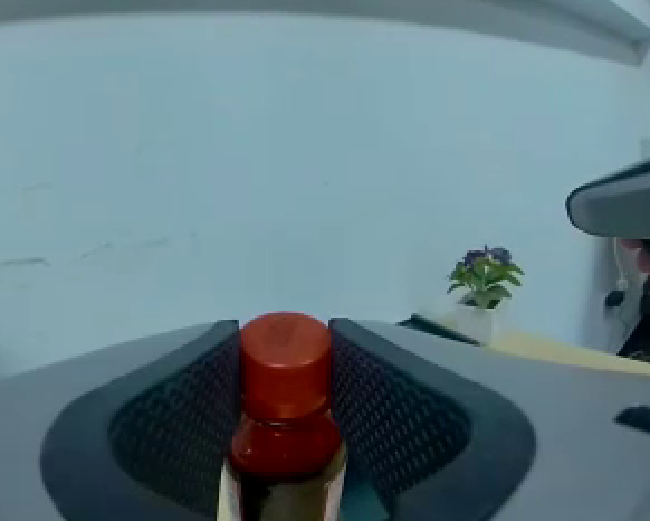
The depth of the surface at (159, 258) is 440 mm.
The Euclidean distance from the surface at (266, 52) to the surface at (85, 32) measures 282 mm.
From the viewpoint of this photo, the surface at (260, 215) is 496 mm away.
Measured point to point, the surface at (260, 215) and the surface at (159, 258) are 157 mm apart.
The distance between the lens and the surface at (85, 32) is 326 mm.
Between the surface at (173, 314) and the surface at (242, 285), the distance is 107 mm.
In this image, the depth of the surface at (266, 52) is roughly 454 mm.
